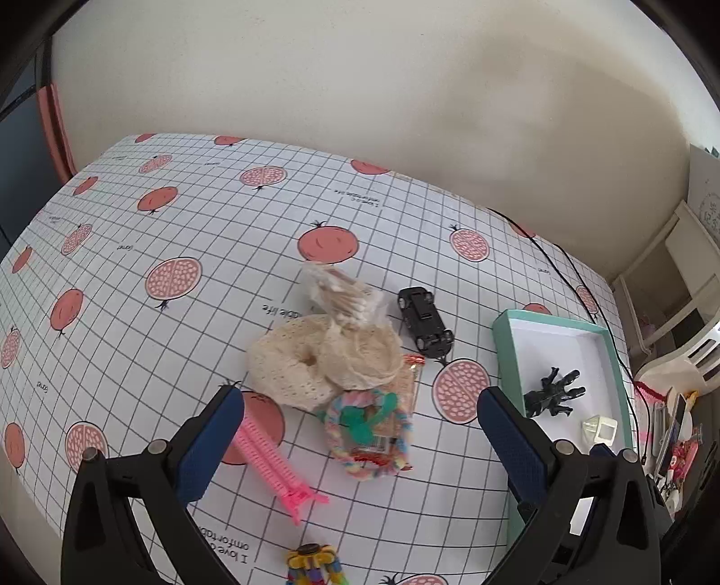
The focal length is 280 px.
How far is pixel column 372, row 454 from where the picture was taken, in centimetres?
Depth: 18.2cm.
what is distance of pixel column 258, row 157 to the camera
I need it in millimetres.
400mm from the camera.
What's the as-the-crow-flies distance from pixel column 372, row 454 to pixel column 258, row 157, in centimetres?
I get 46.2cm.
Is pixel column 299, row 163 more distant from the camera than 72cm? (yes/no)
No
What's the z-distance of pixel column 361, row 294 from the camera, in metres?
0.216m or so.
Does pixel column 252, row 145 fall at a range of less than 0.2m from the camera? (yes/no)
No
